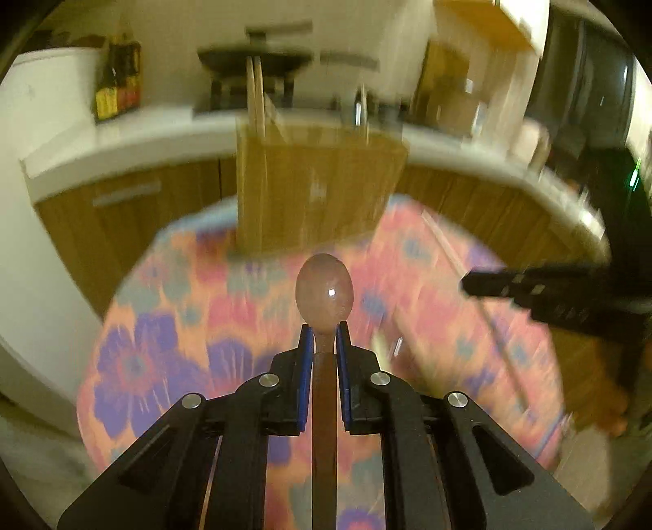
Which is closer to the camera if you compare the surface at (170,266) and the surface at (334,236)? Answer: surface at (170,266)
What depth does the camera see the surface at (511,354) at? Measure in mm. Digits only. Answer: 247
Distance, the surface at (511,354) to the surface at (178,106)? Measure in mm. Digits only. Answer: 875
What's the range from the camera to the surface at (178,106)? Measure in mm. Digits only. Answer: 478
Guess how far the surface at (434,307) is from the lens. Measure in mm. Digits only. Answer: 281
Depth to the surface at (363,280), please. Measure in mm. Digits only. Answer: 289
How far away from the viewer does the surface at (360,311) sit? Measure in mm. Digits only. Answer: 258
